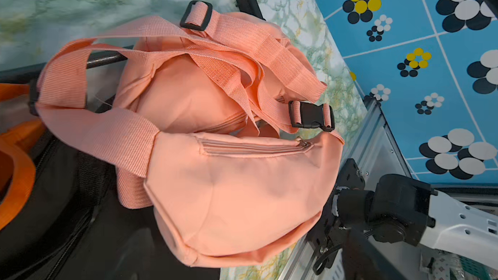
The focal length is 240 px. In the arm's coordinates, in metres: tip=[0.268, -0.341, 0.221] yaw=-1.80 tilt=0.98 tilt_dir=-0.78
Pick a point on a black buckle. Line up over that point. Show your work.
Black buckle: at (311, 116)
Spot straight below the gripper: (125, 210)
Offset right in the picture ≈ 0.205 m
Offset up in the picture ≈ 0.108 m
Picture right, in the arm's axes = (cos(yaw), sin(yaw)) = (cos(-1.80), sin(-1.80)) = (-0.227, -0.974)
Picture up, in the arm's axes = (-sin(yaw), cos(yaw)) = (0.974, -0.227)
Move = offset right × picture right + offset up × picture up = 0.205 × (-0.227, -0.974) + 0.108 × (0.974, -0.227) = (0.059, -0.224) m
Target = tip + move = (0.268, -0.341) + (0.059, -0.224) = (0.327, -0.565) m
Length of the move = √(0.059² + (-0.224)²) = 0.232 m
Already lined up (within 0.02 m)? 0.232 ≥ 0.02, so no
